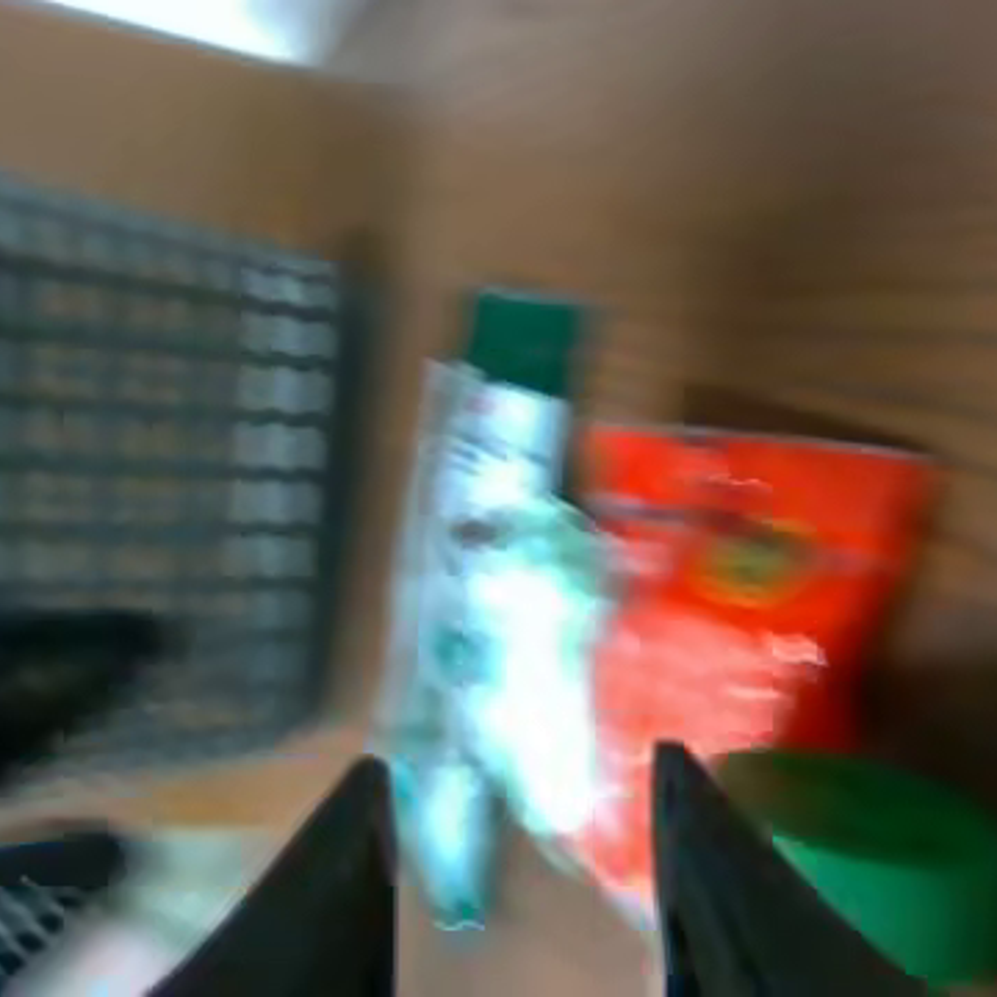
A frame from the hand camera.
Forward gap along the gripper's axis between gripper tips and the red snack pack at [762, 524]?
14.7 cm.
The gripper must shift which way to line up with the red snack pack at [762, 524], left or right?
Right.
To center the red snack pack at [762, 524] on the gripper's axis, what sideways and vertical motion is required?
Right 7.1 cm, then down 3.8 cm.
